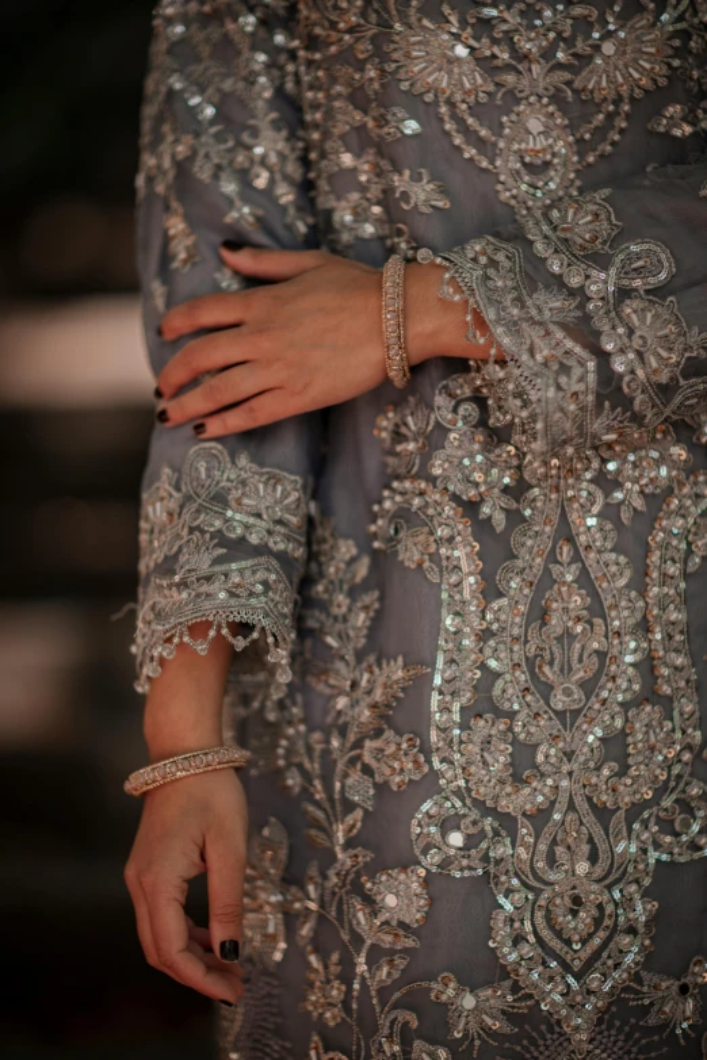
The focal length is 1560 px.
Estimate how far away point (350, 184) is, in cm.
80.1
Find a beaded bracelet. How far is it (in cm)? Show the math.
Pixel: (394, 321)
Endpoints: (392, 255), (397, 386)
Size in the image = sqrt((397 - 392)**2 + (386 - 255)**2) = 131 px
Real size ~ 6.3 cm
Distance = focal length * real size / size in the image = 1560 * 6.3 / 131 = 75.0 cm
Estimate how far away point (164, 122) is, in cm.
84.8
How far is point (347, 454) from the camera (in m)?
0.819
